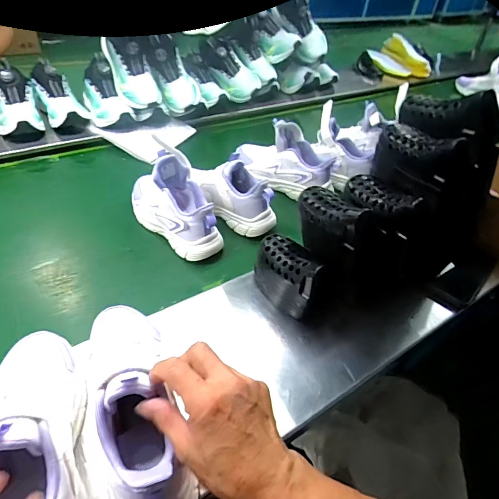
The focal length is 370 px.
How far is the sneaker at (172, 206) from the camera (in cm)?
66.3
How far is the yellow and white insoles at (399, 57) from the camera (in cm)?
149.6
